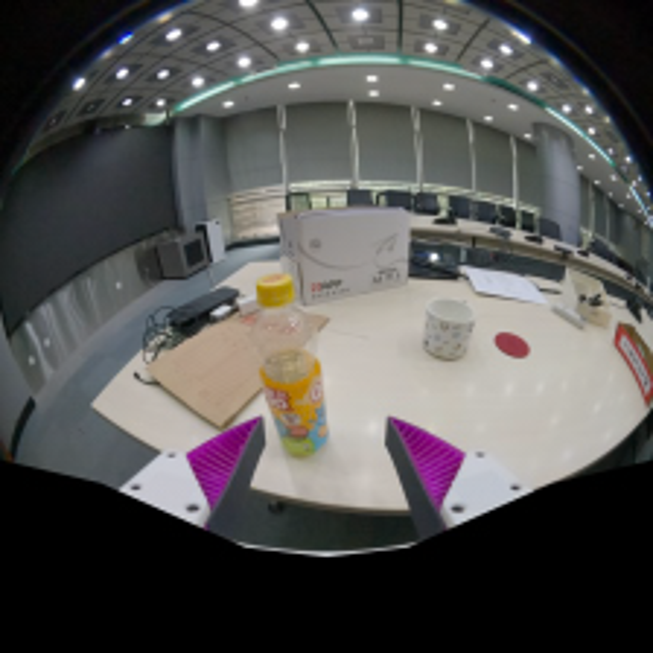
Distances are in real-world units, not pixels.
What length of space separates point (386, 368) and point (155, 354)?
0.49 metres

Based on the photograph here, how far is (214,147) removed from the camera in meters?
3.64

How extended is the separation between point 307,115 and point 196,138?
2.23 m

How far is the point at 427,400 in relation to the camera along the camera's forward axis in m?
0.34

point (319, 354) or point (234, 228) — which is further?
point (234, 228)

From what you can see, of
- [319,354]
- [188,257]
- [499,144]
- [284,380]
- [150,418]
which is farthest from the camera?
[499,144]

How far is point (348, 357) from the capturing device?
0.45 m

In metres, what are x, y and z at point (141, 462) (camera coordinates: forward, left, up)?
(0.937, 1.012, -0.745)

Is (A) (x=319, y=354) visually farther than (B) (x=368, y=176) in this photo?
No

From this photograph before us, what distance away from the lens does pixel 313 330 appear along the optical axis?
0.22 metres

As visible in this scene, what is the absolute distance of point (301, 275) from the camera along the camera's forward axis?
0.59m

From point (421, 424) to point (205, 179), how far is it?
16.085 feet

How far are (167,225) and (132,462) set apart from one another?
3.78 m

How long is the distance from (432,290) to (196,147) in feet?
15.84

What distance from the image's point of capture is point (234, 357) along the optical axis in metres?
0.46

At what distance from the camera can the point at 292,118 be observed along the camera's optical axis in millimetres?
3802

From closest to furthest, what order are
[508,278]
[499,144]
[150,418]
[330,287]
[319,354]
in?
[150,418] → [319,354] → [330,287] → [508,278] → [499,144]

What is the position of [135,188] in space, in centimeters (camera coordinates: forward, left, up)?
(244.7, 279.2, 200.7)

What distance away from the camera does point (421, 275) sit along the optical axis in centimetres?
75.9

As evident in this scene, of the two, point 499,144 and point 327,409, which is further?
point 499,144

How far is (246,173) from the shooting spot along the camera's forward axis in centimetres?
439.6

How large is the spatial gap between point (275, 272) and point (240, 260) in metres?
3.42

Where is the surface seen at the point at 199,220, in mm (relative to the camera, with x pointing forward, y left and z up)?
(3961, 2328, 1932)
